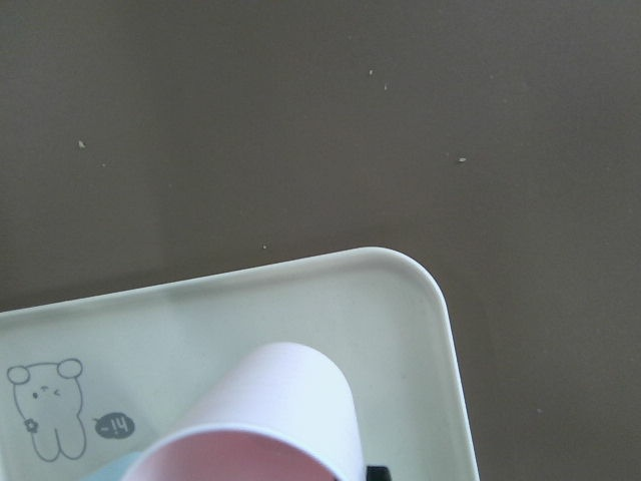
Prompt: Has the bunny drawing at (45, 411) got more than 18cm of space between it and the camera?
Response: yes

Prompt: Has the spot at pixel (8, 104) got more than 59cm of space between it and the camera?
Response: no

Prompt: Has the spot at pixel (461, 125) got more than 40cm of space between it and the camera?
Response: no

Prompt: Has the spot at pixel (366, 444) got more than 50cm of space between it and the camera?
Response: no

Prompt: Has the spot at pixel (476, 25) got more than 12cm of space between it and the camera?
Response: yes

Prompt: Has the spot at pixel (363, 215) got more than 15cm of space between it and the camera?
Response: yes

